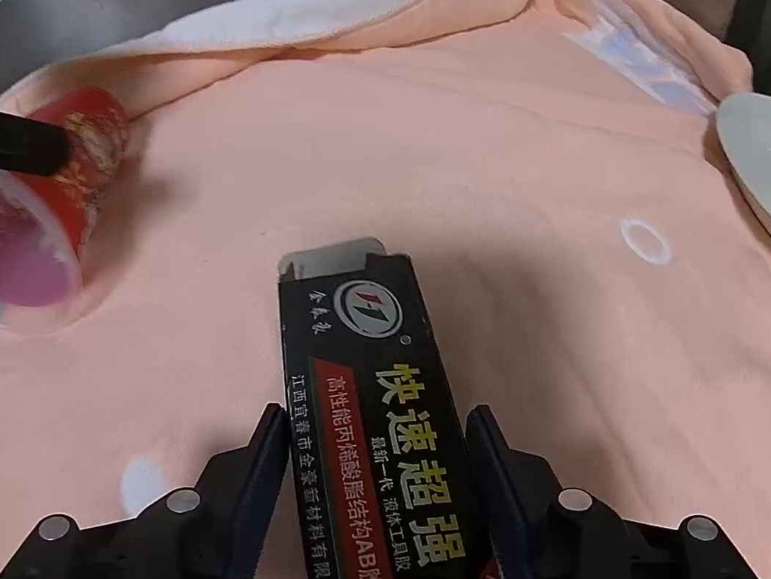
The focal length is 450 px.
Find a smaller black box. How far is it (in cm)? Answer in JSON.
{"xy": [384, 435], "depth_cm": 11.1}
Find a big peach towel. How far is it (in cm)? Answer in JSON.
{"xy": [450, 155], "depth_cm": 20.9}
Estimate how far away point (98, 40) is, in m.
0.25
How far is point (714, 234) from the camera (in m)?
0.18
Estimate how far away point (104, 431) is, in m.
0.14
